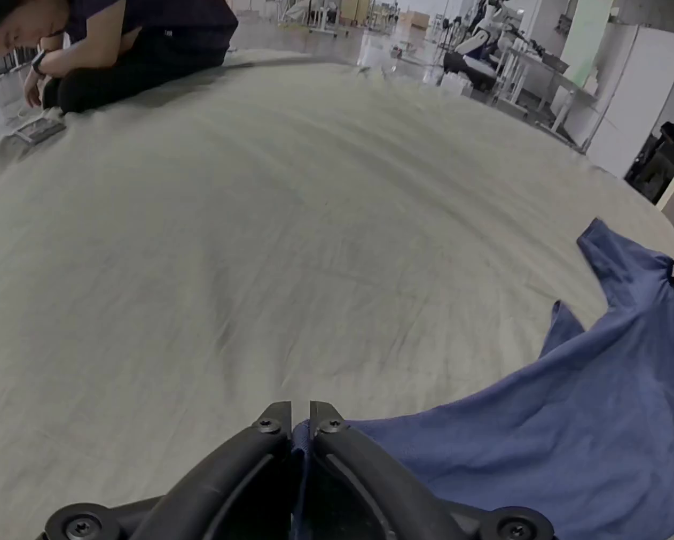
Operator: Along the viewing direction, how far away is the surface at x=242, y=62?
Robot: Looks like 64.3 centimeters.
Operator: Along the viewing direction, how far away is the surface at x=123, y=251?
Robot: Looks like 21.1 centimeters.
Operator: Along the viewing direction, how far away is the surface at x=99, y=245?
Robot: Looks like 20.9 centimeters.
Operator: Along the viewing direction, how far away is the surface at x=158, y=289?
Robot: Looks like 19.7 centimeters.
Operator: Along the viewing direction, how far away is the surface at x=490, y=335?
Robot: Looks like 23.1 centimeters.
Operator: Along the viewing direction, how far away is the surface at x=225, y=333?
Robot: Looks like 18.8 centimeters.
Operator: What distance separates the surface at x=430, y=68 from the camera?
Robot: The depth is 340.2 centimeters.
